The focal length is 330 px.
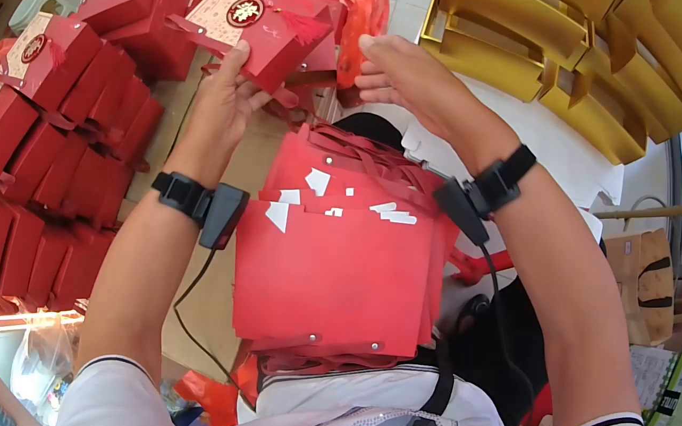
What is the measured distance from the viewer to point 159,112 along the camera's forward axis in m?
0.586

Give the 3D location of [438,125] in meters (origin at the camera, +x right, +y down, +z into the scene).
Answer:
(0.091, -0.079, 0.283)

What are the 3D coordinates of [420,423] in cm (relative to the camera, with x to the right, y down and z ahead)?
(8.3, 19.8, 25.8)

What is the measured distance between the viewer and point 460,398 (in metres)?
0.309

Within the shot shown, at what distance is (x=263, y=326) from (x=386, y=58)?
1.068 feet

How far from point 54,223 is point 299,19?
51.4 cm

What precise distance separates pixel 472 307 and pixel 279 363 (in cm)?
58.5

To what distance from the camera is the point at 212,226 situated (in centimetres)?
31.4

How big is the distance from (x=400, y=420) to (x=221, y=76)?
400 millimetres

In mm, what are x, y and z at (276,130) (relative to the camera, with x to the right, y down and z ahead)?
(-112, -147, 564)

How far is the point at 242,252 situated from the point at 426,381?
269 mm

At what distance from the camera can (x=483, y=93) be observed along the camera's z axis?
387 mm

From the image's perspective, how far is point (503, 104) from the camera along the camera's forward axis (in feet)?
1.259

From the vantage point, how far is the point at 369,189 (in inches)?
15.17

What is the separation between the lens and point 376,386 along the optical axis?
32.2 centimetres

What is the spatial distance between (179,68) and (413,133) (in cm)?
51.0

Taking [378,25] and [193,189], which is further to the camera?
[378,25]

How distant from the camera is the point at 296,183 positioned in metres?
0.391

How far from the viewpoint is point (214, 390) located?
2.013 feet
